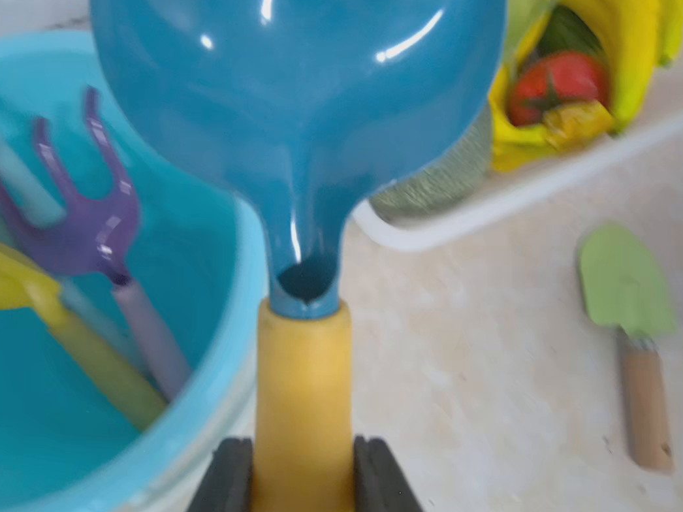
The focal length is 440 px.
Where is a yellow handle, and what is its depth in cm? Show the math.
Position in the image: (302, 448)
Opposite edges: (255, 435), (352, 435)
Size in the image = 352 - 255 = 97 px
True size ≈ 1.8 cm
Depth = focal length × true size / size in the image = 440 × 1.8 / 97 = 8.2 cm
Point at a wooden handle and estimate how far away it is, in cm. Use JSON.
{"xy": [642, 364], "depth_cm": 33.6}
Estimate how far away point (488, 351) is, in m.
0.35
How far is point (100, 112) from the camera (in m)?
0.24
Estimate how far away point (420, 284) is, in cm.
37.0
